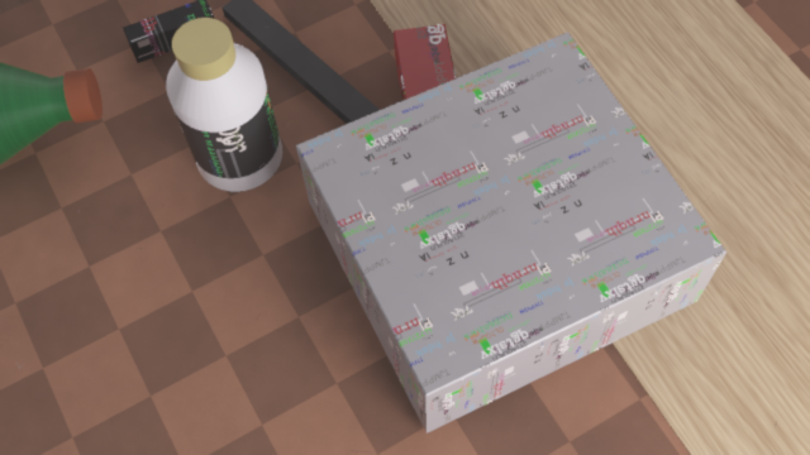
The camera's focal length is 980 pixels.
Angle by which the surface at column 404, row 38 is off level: 0 degrees
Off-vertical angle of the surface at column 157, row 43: 0 degrees
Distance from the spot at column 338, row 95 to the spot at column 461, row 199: 13.7 cm
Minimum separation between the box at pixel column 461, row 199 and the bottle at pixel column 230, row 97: 3.0 cm
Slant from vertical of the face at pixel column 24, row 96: 55 degrees
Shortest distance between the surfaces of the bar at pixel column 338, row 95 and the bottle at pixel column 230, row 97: 3.4 cm
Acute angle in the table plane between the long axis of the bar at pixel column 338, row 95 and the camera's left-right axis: 46 degrees
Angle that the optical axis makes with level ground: 62 degrees
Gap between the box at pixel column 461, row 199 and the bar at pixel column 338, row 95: 2.3 cm
